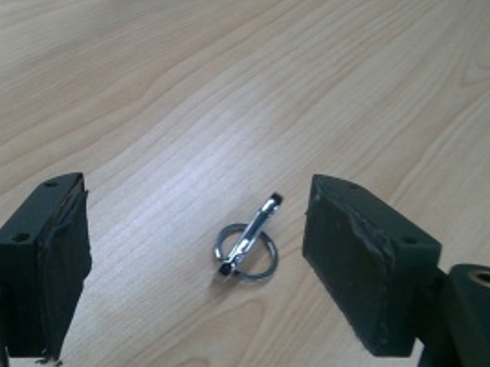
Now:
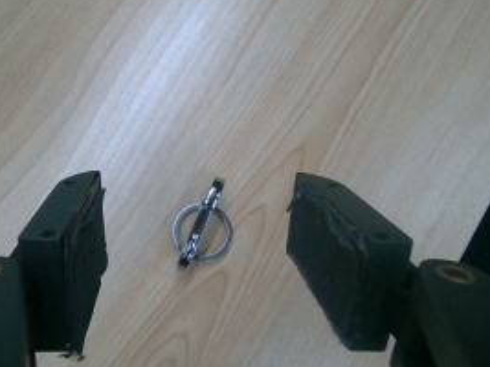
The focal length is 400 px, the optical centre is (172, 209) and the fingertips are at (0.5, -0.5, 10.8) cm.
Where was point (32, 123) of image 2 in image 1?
[93, 113]
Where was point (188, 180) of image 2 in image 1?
[239, 200]
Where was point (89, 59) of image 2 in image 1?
[163, 79]
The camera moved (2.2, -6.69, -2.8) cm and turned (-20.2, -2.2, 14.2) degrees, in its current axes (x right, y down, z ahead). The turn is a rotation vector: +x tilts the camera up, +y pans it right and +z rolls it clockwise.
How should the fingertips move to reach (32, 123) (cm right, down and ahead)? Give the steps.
In image 1: (93, 113)
Lens distortion: small
Corrected for the turn = (93, 113) rotated by (20.2, 2.2, -14.2) degrees = (55, -28)
Disparity in y = -28 - 123 = -151 px
Pixels from centre = -28 - 209 = -237 px
Depth = (focal length * move down - pixels from centre * move ahead) / disparity = (400 * (-6.69) - (-237) * (-2.8)) / (-151) = (-2676 - 663.6) / (-151) = -3339.6 / (-151) = 22.1 cm
Right of the camera = (x - centre x) * depth / focal length = (32 - 172) * 22.1 / 400 = -7.7 cm
Down from the camera = (y - centre y) * depth / focal length = (123 - 209) * 22.1 / 400 = -4.8 cm
From the fingertips = (right, down, depth) - fingertips = (-7.7, -4.8, 22.1) - (0.5, -0.5, 10.8) = (-8.2, -4.3, 11.3) cm
Is that point where the fingertips would close? no
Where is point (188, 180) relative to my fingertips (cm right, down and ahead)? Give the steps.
In image 1: (239, 200)
Lens distortion: small
Corrected for the turn = (239, 200) rotated by (20.2, 2.2, -14.2) degrees = (238, 32)
Disparity in y = 32 - 180 = -148 px
Pixels from centre = 32 - 209 = -177 px
Depth = (focal length * move down - pixels from centre * move ahead) / disparity = (400 * (-6.69) - (-177) * (-2.8)) / (-148) = (-2676 - 495.6) / (-148) = -3171.6 / (-148) = 21.4 cm
Right of the camera = (x - centre x) * depth / focal length = (188 - 172) * 21.4 / 400 = 0.9 cm
Down from the camera = (y - centre y) * depth / focal length = (180 - 209) * 21.4 / 400 = -1.6 cm
From the fingertips = (right, down, depth) - fingertips = (0.9, -1.6, 21.4) - (0.5, -0.5, 10.8) = (0.4, -1.1, 10.6) cm
Is that point where the fingertips would close? no
